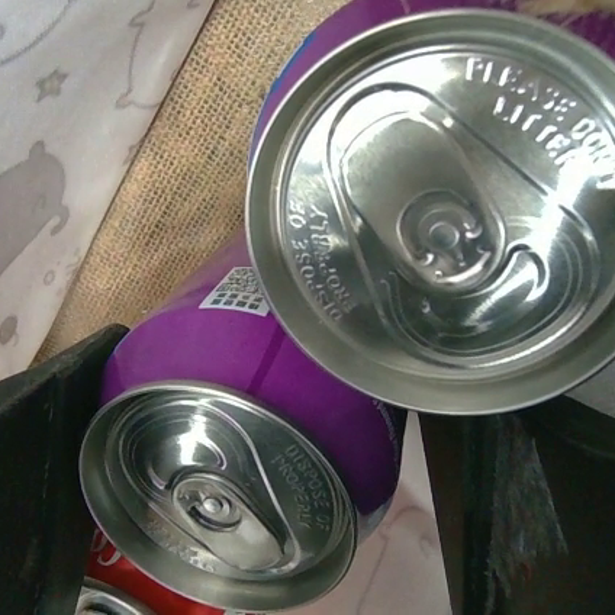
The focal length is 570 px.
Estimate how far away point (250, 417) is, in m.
0.094
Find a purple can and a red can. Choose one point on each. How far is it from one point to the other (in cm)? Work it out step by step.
Purple can: pixel (238, 470), depth ≈ 9.9 cm
Red can: pixel (109, 564), depth ≈ 12.4 cm
Offset across the image ≈ 4.3 cm
Depth offset = 12.4 - 9.9 = 2.5 cm
Distance = √(offset across the image² + depth offset²) = √(4.3² + 2.5²) = 5.0 cm
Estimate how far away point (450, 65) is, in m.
0.067
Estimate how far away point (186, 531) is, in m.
0.109
